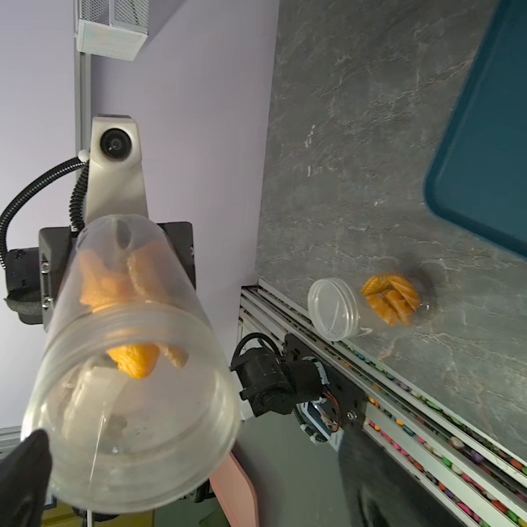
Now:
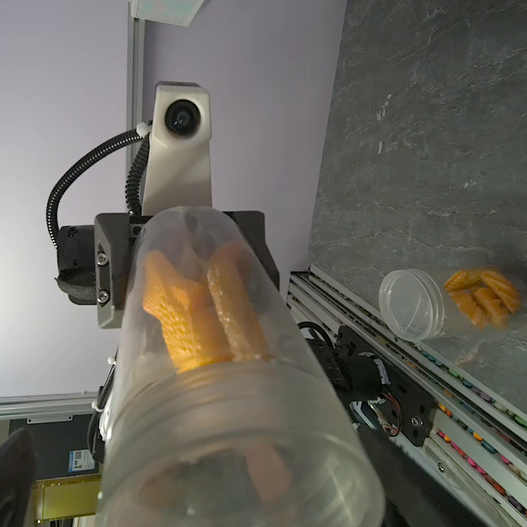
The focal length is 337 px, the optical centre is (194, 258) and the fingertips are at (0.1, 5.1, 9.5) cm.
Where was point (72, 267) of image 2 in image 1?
[21, 287]
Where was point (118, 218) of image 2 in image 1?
[60, 230]
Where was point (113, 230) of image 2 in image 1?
[54, 240]
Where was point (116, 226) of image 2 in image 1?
[57, 236]
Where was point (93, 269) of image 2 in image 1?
[40, 283]
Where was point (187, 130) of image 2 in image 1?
[120, 154]
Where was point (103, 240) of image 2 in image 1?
[46, 249]
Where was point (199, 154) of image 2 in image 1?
[132, 173]
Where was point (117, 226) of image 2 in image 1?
[58, 236]
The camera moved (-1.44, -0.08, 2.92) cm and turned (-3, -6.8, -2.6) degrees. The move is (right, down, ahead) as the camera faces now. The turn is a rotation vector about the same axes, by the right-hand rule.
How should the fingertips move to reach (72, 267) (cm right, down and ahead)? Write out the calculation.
In image 1: (21, 287)
Lens distortion: small
Without the rotation = (21, 287) rotated by (3, 6.8, 2.6) degrees = (69, 262)
Shift in y = 262 − 267 = -5 px, too small to triangulate
Estimated depth ≈ 27.5 cm
Right of the camera = (x − centre x) × depth ÷ focal length = (72 − 194) × 27.5 ÷ 337 = -10.0 cm
Down from the camera = (y − centre y) × depth ÷ focal length = (267 − 258) × 27.5 ÷ 337 = 0.7 cm
Offset = (right, down, depth) − fingertips = (-10.0, 0.7, 27.5) − (0.1, 5.1, 9.5) = (-10.1, -4.4, 18.0) cm
Would the fingertips close on that exact spot? no
